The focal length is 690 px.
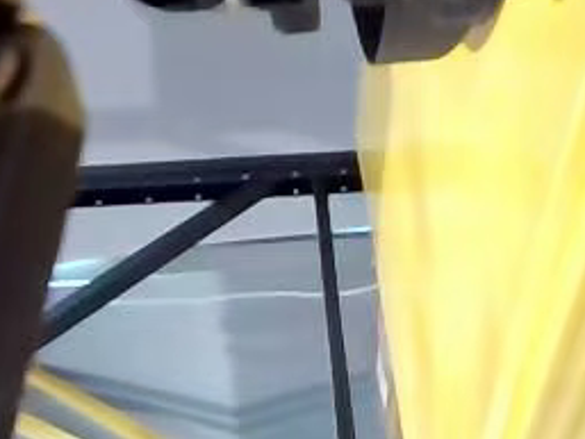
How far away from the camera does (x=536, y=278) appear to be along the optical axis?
0.183 meters

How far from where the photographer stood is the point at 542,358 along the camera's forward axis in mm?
204

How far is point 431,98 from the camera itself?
0.286 meters

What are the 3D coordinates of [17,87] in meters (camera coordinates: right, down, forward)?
(-0.022, -0.011, 0.054)

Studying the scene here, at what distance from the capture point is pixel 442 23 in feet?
0.361

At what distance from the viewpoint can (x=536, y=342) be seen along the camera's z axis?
201 millimetres

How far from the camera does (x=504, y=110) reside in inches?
7.61

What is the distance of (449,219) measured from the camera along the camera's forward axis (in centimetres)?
27.4

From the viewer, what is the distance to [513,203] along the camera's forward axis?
7.66 inches

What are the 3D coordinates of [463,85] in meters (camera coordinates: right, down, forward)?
(0.058, -0.046, 0.234)

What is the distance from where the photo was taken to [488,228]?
22.3 centimetres

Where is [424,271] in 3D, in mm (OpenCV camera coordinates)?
(63, 24, 337)
